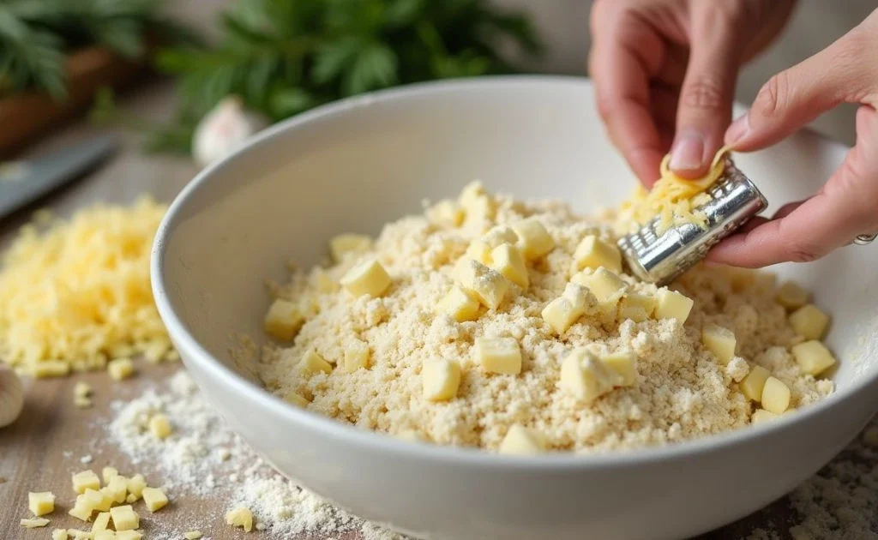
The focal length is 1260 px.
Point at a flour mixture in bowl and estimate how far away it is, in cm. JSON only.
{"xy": [535, 337], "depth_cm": 52.3}
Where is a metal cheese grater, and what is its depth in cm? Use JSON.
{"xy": [690, 236], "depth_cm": 55.5}
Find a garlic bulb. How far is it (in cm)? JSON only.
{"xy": [225, 130], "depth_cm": 80.8}
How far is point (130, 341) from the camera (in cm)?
66.4
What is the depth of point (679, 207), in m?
0.565
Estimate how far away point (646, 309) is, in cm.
54.1
